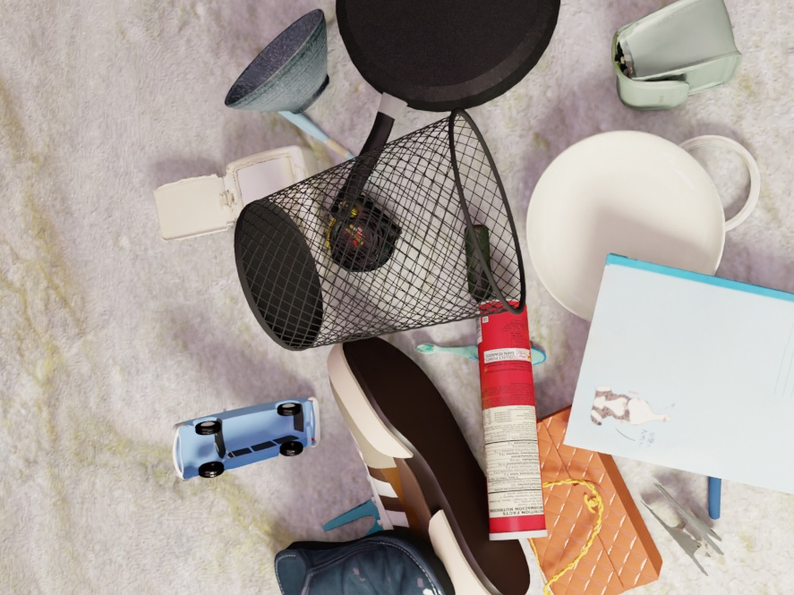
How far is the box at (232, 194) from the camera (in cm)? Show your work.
Edge pixels: (158, 220), (317, 165)
True span across the line of sight ~ 17.8 cm
Apparent span = sqrt((317 - 158)**2 + (220 - 165)**2) = 168 px
Focal length ~ 820 px
Distance = focal length * true span / apparent span = 820 * 17.8 / 168 = 86.9 cm
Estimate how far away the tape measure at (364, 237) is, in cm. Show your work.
Edge pixels: (335, 263), (386, 214)
True span across the line of sight ~ 7.2 cm
Apparent span = sqrt((386 - 335)**2 + (263 - 214)**2) = 71 px
Distance = focal length * true span / apparent span = 820 * 7.2 / 71 = 83.2 cm
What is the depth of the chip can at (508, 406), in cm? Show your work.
Edge pixels: (499, 304), (517, 539)
True span across the line of sight ~ 21.7 cm
Apparent span = sqrt((517 - 499)**2 + (539 - 304)**2) = 236 px
Distance = focal length * true span / apparent span = 820 * 21.7 / 236 = 75.4 cm
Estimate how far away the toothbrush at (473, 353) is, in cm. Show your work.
Edge pixels: (417, 351), (546, 355)
True span across the line of sight ~ 12.9 cm
Apparent span = sqrt((546 - 417)**2 + (355 - 351)**2) = 129 px
Distance = focal length * true span / apparent span = 820 * 12.9 / 129 = 82.0 cm
